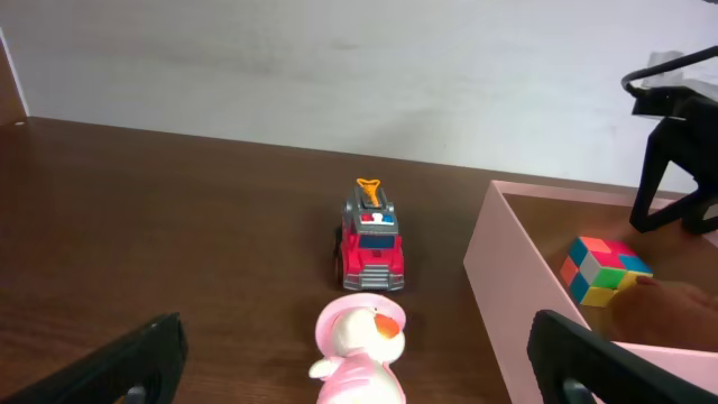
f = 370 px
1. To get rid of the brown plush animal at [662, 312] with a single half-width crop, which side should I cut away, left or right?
right
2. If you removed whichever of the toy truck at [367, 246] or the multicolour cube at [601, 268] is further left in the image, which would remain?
the multicolour cube
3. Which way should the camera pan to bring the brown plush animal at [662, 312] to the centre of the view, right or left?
right
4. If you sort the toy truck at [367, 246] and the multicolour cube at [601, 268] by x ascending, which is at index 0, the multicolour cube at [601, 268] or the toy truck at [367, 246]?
the toy truck
